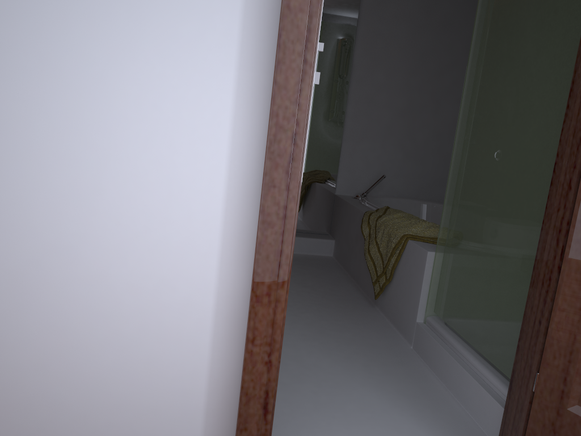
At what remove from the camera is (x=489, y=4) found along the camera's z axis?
6.50ft

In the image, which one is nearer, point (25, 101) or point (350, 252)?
point (25, 101)

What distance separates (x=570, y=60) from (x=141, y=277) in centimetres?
136

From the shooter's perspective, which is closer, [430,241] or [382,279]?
[430,241]

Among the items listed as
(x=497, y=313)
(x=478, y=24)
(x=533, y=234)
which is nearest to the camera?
(x=533, y=234)

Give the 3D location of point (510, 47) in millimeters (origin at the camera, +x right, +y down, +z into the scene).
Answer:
(793, -611, 1810)

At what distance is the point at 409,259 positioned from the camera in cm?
238

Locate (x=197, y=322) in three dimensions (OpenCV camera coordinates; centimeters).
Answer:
(-22, 25, 119)

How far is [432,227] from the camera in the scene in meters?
2.49

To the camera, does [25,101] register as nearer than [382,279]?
Yes

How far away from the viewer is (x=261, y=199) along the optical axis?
1.11 metres

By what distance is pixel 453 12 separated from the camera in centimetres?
379

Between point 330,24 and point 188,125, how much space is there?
2.86 meters

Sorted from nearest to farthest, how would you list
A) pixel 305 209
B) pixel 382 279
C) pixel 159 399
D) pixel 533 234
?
pixel 159 399 < pixel 533 234 < pixel 382 279 < pixel 305 209

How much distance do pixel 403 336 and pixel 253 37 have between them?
172 centimetres

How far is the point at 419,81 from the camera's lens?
3.85 metres

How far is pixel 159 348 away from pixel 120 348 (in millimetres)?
89

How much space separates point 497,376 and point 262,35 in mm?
1351

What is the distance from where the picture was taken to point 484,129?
6.37 ft

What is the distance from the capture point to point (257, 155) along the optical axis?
44.8 inches

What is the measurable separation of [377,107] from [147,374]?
3073mm

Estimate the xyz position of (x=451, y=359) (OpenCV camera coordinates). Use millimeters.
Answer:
(613, 539, 1917)

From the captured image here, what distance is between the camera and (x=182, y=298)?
1.18m
